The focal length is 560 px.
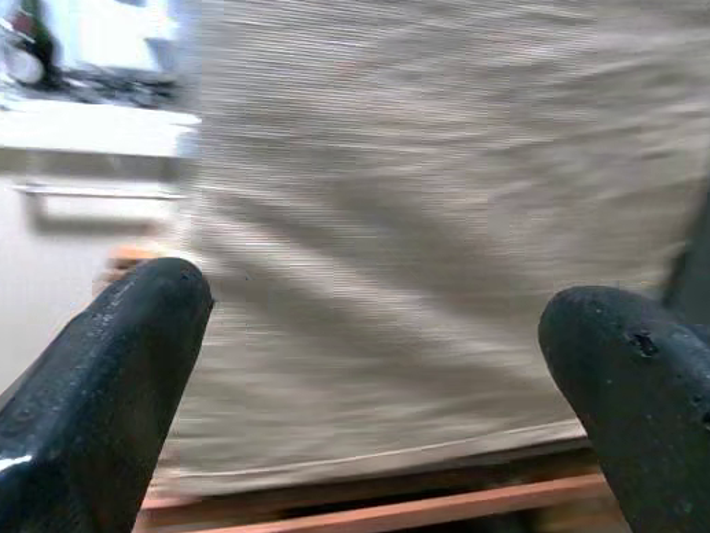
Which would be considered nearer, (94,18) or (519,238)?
(519,238)

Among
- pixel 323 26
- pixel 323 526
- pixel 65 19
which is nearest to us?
pixel 323 26

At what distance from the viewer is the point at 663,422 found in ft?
0.240

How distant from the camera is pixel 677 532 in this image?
0.073 metres

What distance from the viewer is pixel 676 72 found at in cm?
34.3

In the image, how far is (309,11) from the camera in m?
0.274

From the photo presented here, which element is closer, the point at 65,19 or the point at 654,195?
the point at 654,195

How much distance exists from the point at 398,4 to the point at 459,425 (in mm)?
263

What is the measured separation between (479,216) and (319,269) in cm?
10.0

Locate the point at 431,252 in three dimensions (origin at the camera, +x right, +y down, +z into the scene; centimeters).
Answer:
(4.4, -0.9, 33.0)

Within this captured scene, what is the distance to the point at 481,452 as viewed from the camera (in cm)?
39.2

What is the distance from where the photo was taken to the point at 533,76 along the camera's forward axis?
1.033 ft

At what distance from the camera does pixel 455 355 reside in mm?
357

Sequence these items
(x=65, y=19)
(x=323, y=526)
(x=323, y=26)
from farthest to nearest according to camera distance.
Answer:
(x=65, y=19) > (x=323, y=526) > (x=323, y=26)

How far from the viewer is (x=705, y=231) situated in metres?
0.392

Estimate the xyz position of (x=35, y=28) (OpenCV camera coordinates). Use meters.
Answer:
(-0.524, -0.390, 0.872)

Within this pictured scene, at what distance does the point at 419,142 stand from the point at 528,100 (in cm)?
6.9

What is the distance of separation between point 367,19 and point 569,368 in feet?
0.779

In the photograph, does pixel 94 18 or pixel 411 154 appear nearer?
pixel 411 154

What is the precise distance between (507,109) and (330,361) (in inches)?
7.06

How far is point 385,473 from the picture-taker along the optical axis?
37.2 centimetres

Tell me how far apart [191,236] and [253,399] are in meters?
0.106

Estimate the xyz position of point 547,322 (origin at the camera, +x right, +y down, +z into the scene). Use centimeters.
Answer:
(3.5, 1.0, 10.4)
